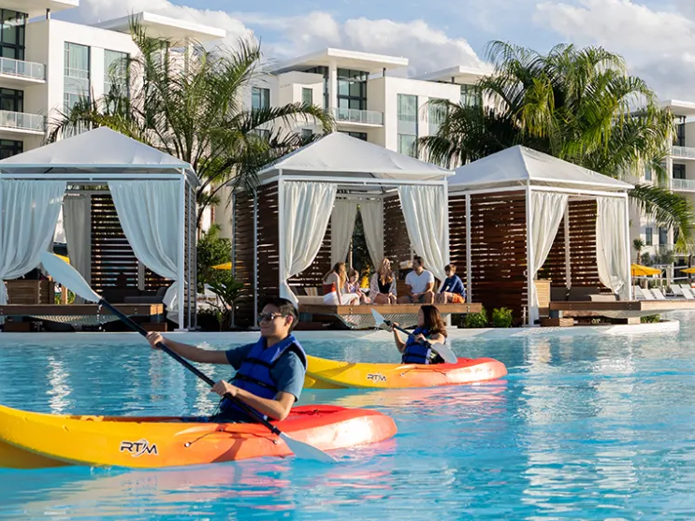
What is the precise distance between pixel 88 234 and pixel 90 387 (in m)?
13.8

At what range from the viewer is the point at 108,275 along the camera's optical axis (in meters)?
28.1

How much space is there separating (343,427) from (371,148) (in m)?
16.5

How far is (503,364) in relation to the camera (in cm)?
1658

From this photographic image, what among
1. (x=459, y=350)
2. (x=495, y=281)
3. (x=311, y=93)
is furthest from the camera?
(x=311, y=93)

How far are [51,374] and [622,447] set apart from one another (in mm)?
8612

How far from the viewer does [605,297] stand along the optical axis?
1054 inches

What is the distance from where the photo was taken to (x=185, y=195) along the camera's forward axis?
76.8 feet

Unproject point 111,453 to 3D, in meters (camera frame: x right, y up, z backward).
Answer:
(-1.48, -1.21, -7.94)

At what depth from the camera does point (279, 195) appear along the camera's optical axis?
77.9 ft

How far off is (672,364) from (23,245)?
11921 mm

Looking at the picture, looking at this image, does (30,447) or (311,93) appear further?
(311,93)

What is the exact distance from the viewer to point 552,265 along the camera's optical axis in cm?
2906

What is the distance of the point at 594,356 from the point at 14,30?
139 ft

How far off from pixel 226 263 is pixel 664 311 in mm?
14701

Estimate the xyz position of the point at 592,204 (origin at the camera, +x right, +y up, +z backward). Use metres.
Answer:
(5.63, 1.29, -28.49)

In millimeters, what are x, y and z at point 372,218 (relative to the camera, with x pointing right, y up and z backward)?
(577, 952, -28222)

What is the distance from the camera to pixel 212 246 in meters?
35.9

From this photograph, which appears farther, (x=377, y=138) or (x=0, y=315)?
(x=377, y=138)

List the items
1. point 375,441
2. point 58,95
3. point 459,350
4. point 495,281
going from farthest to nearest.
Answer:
point 58,95 > point 495,281 > point 459,350 > point 375,441

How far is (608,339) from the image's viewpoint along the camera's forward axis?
2376cm

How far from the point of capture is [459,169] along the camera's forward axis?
26931 millimetres

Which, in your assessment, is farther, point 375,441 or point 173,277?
point 173,277
